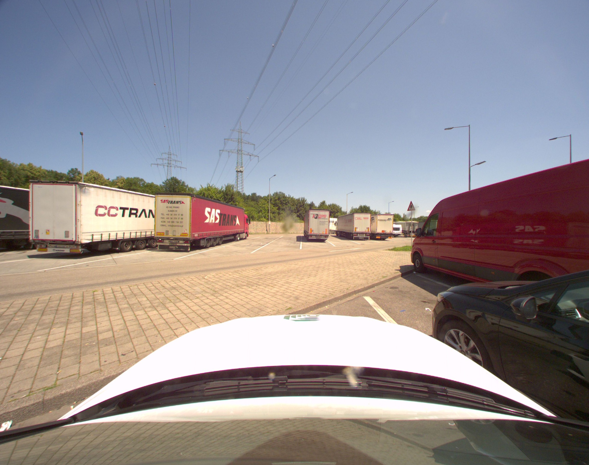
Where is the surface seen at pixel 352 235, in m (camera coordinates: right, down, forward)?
(8.05, 0.68, 33.15)

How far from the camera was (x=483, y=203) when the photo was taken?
195 inches

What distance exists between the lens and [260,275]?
22.6 feet

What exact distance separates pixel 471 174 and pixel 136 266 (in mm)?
29032

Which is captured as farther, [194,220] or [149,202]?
[149,202]

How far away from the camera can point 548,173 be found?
11.9ft

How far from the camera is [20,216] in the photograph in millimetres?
14061

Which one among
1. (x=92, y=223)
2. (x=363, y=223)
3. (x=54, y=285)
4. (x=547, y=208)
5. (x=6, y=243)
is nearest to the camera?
(x=547, y=208)

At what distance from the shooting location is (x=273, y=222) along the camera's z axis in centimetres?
5024

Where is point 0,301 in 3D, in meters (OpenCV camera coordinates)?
(-5.84, 1.37, 4.32)

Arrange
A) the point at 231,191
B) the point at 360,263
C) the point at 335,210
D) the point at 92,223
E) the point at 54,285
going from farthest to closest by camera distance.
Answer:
the point at 335,210
the point at 231,191
the point at 92,223
the point at 360,263
the point at 54,285

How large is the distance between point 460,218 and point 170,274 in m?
9.00

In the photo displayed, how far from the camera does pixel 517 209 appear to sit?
4.11m

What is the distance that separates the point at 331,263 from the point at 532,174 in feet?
21.1

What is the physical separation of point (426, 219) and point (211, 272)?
7778mm

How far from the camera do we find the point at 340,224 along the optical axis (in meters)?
42.0

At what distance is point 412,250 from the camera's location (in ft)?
28.3

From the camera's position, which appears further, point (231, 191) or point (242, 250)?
point (231, 191)

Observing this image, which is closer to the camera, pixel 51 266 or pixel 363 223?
pixel 51 266

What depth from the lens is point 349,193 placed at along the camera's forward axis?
223ft

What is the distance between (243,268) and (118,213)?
1132cm

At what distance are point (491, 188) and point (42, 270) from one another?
15.5 metres

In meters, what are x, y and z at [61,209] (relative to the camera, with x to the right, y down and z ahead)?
(-12.31, -1.13, 11.44)
